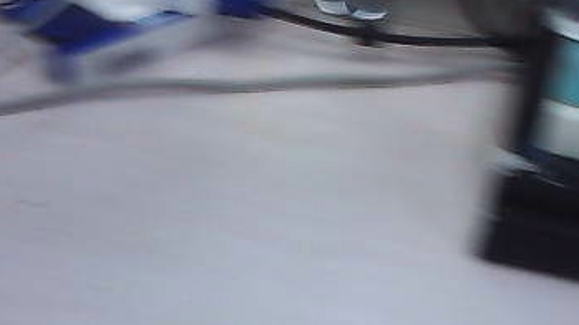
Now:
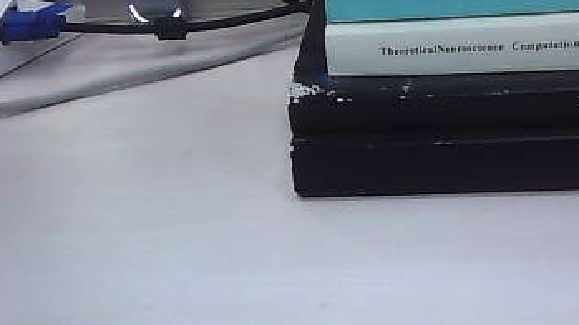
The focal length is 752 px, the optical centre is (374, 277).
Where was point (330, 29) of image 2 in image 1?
[558, 108]
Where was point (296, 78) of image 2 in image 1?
[508, 146]
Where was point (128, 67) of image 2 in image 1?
[319, 64]
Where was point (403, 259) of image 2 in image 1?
out of view
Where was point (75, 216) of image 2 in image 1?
[265, 224]
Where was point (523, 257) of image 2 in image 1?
out of view
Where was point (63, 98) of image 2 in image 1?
[257, 86]
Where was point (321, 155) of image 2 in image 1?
[515, 227]
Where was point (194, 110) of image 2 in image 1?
[381, 131]
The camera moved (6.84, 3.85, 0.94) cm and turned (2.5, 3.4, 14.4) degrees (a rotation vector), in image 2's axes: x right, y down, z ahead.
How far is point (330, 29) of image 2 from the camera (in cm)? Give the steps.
Match in image 1: (558, 108)
Lens distortion: small
Without the rotation = (558, 108) rotated by (-2.5, -3.4, -14.4) degrees = (468, 110)
Shift in x = 468 - 330 = 138 px
Pixels from centre = 468 - 374 = 94 px
Depth = (focal length * move right - pixels from centre * move ahead) / shift = (752 * 6.84 - 94 * 0.94) / 138 = (5143.68 - 88.36) / 138 = 5055.32 / 138 = 36.6 cm
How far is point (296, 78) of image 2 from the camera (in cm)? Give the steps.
Match in image 1: (508, 146)
Lens distortion: small
Without the rotation = (508, 146) rotated by (-2.5, -3.4, -14.4) degrees = (430, 157)
Shift in x = 430 - 296 = 134 px
Pixels from centre = 430 - 374 = 56 px
Depth = (focal length * move right - pixels from centre * move ahead) / shift = (752 * 6.84 - 56 * 0.94) / 134 = (5143.68 - 52.64) / 134 = 5091.04 / 134 = 38.0 cm
